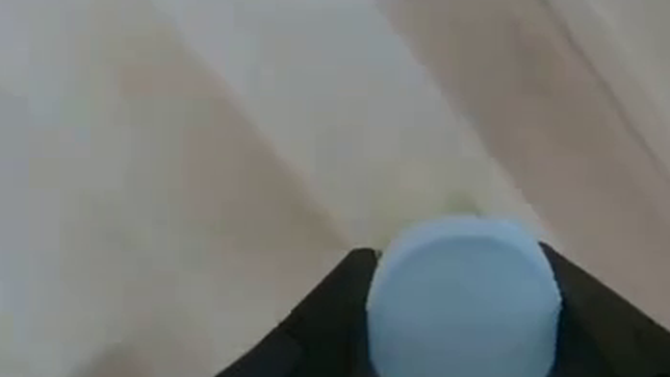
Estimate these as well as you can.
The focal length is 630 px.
[request] How far does the blue bottle @ [463, 314] lie from the point of view of this shot, in centimeters?
[reply] 8.2
[request] How long would a straight line from the spot at [380, 41] to the blue bottle @ [463, 314] be, in centimeters?
[reply] 9.4
[request] Checking: how far is the spot at [553, 64] from my camera right now, in centimeters?
[reply] 16.0
[request] How far away does the spot at [66, 312] sit from the point where this was shot, in centimeters?
[reply] 17.0
